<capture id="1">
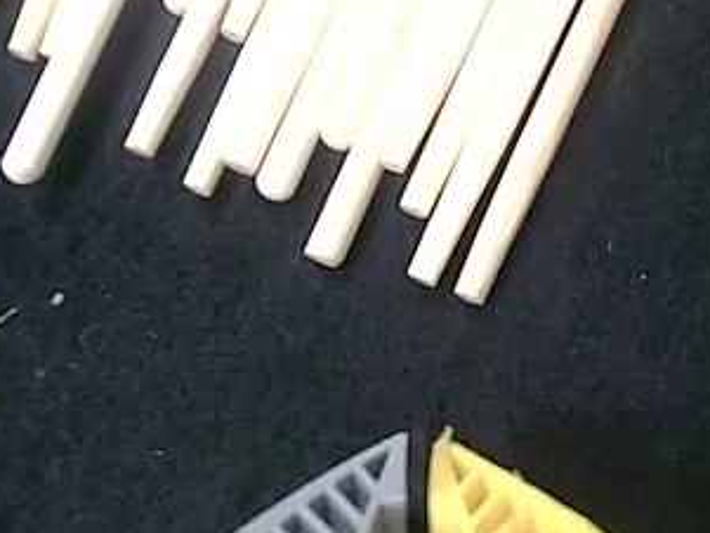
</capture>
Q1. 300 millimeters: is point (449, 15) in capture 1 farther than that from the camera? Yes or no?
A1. No

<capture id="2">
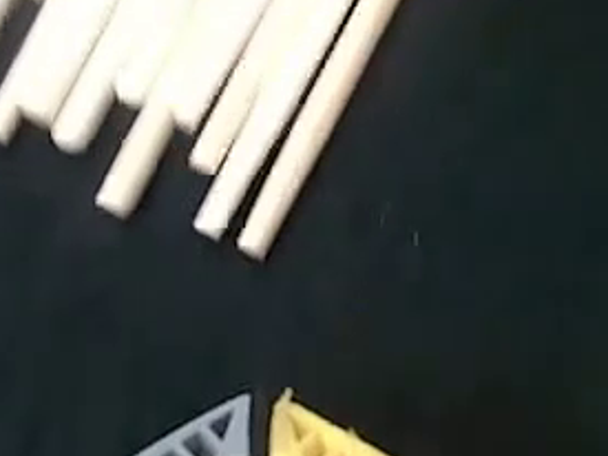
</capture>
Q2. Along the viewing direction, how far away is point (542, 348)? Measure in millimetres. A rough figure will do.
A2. 152 millimeters

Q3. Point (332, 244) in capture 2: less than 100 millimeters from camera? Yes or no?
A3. No

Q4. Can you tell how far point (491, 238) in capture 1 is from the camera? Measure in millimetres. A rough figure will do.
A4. 154 millimeters

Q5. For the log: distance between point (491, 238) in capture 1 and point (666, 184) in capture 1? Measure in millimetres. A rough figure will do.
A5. 27 millimeters

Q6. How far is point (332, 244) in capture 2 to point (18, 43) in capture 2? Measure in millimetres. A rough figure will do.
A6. 60 millimeters

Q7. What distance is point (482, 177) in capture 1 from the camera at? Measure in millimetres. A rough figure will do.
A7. 157 millimeters

